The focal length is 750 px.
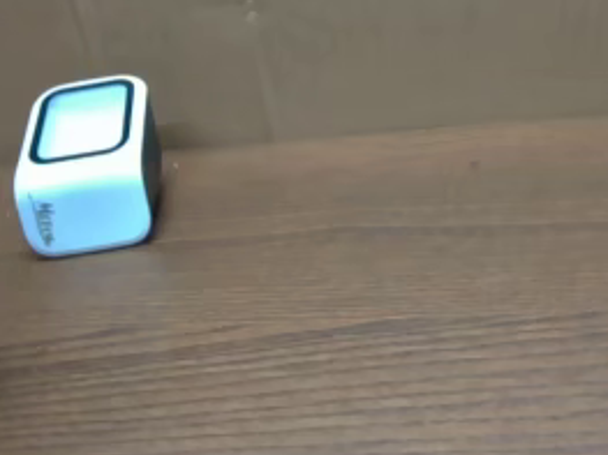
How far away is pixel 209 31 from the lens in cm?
61.5

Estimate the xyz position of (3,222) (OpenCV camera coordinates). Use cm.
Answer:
(-23.7, -0.5, 60.0)

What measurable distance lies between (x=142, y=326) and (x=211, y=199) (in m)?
0.154

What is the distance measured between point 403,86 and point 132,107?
0.217 meters

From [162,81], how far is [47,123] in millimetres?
127

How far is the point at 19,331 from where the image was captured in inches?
18.22

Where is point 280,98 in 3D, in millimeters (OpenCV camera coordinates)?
(-19, -111, 634)

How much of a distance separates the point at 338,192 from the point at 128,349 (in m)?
0.196

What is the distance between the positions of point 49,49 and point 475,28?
36.3 centimetres

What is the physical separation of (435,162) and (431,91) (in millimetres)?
75

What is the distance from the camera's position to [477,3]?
1.850 ft

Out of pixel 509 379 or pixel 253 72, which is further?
pixel 253 72

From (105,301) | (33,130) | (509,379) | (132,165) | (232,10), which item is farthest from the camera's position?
(232,10)

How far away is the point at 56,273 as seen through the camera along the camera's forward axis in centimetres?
51.7

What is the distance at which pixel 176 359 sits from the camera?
415 millimetres

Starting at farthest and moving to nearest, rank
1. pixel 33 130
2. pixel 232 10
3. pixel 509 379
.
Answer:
pixel 232 10
pixel 33 130
pixel 509 379

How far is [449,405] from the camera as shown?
35.2 centimetres

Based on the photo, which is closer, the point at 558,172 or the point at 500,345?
the point at 500,345

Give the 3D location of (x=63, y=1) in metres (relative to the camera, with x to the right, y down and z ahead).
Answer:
(-0.202, -0.192, 0.624)

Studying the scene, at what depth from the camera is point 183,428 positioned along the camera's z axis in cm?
36.9

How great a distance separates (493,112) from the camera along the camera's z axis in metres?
0.606

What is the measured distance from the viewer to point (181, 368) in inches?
16.09

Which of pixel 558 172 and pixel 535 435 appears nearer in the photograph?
pixel 535 435
